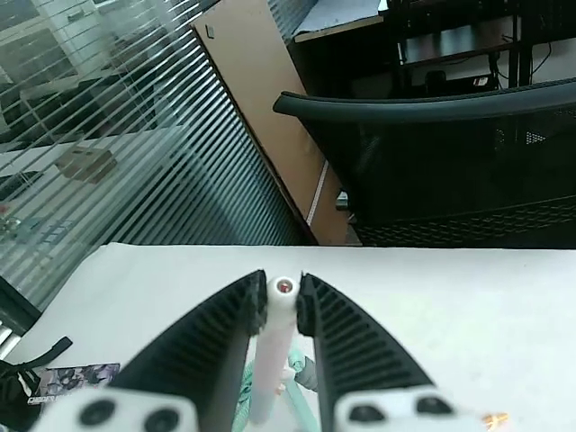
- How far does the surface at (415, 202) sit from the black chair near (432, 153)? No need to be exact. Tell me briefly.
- About 12 centimetres, straight-line.
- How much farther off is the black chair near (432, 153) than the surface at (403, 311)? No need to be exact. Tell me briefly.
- 10 centimetres farther.
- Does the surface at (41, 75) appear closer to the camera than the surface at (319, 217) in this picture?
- Yes
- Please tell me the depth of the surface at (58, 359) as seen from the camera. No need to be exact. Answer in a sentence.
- It's 59 centimetres away.
